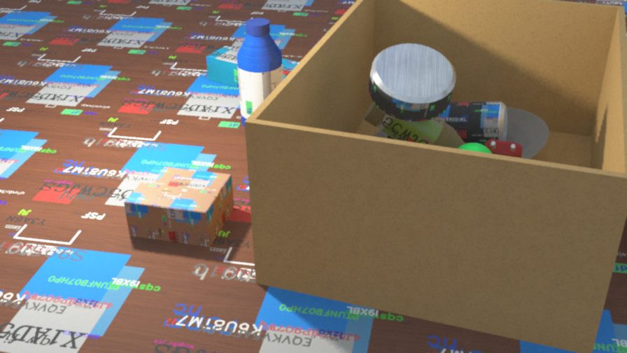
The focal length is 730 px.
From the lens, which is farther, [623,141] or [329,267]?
[329,267]

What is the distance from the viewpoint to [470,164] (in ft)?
1.80

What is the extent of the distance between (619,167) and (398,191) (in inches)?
6.71

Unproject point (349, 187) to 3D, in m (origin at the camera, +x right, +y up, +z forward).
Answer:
(0.030, -0.009, 0.596)

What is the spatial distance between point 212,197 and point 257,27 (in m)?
0.26

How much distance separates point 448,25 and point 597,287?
44.1cm

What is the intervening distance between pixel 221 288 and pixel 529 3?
495 millimetres

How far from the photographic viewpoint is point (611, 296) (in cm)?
66.3

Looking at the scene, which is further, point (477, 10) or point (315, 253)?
point (477, 10)

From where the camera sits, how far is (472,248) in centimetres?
58.6

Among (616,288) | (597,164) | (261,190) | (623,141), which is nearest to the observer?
(623,141)

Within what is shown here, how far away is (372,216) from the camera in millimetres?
603

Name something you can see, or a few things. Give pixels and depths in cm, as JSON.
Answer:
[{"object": "can", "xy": [411, 82], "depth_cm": 71.3}, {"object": "box", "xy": [180, 206], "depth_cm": 72.2}, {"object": "bottle", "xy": [257, 66], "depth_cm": 90.3}]

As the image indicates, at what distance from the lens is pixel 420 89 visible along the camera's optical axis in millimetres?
709

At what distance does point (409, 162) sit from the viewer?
0.57m

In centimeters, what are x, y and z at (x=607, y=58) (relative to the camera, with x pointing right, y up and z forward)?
(34.9, 14.0, 86.4)

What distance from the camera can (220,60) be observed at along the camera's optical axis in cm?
106.2

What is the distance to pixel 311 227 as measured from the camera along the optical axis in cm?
63.0
